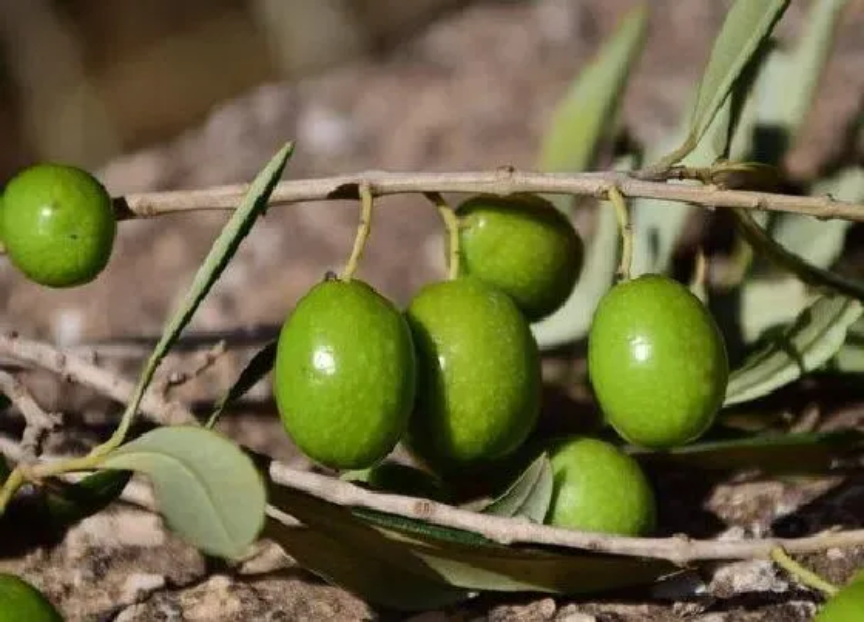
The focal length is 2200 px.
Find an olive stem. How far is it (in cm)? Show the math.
Location: (360, 230)
Edge pixels: (349, 280), (369, 185)
Apparent size = sqrt((369 - 349)^2 + (280 - 185)^2) = 97 px
Actual size ≈ 1.2 cm
Depth = focal length * actual size / apparent size = 2200 * 1.2 / 97 = 27.2 cm
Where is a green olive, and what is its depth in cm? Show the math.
Location: (344, 374)
Edge pixels: (343, 281), (346, 468)
Apparent size = sqrt((346 - 343)^2 + (468 - 281)^2) = 187 px
Actual size ≈ 2.1 cm
Depth = focal length * actual size / apparent size = 2200 * 2.1 / 187 = 24.7 cm
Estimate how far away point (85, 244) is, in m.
0.27
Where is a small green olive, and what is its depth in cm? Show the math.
Location: (471, 374)
Edge pixels: (468, 277), (474, 463)
Apparent size = sqrt((474 - 468)^2 + (463 - 277)^2) = 186 px
Actual size ≈ 2.2 cm
Depth = focal length * actual size / apparent size = 2200 * 2.2 / 186 = 26.0 cm
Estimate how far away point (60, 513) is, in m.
0.27
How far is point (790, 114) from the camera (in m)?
0.34
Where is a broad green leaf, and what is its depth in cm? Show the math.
Location: (466, 551)
Edge pixels: (272, 502), (673, 570)
Apparent size = sqrt((673 - 272)^2 + (570 - 502)^2) = 407 px
Actual size ≈ 4.9 cm
Depth = focal length * actual size / apparent size = 2200 * 4.9 / 407 = 26.5 cm
